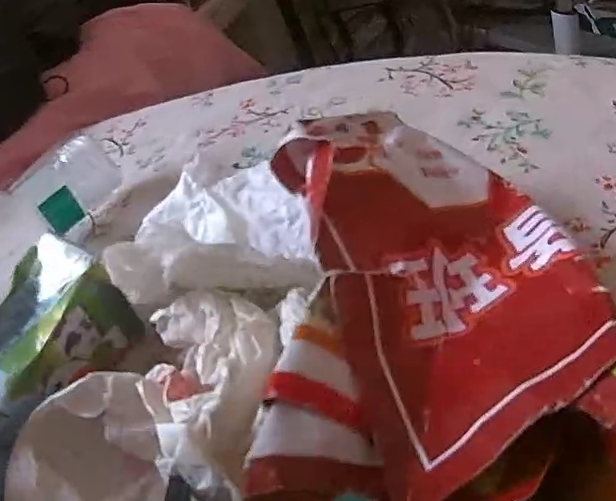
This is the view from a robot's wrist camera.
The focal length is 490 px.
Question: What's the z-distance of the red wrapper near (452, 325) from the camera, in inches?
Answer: About 4.4 inches.

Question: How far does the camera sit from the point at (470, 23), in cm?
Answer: About 110.6 centimeters.

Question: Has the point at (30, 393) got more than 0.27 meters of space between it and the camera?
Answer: No.

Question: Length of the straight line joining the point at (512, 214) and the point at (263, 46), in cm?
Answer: About 101.1 centimeters.

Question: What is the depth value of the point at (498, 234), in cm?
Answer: About 13.2 centimeters.

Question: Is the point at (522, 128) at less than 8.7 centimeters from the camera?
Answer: No.

